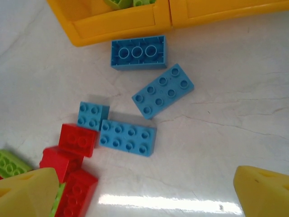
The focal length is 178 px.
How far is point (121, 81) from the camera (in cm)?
22.8
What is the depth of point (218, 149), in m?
0.193
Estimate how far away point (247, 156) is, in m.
0.185
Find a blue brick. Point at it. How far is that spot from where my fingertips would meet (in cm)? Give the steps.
Where the fingertips would meet: pixel (145, 176), depth: about 9.3 cm
Blue brick: pixel (128, 137), depth: about 20.2 cm
Ahead = object depth - fingertip depth = 20.2 - 9.3 = 10.9 cm
Right of the fingertips: about -1.8 cm
Down from the fingertips: about -0.3 cm
Distance = sqrt(ahead^2 + right^2 + down^2) = sqrt(10.9^2 + (-1.8)^2 + (-0.3)^2) = 11.1 cm
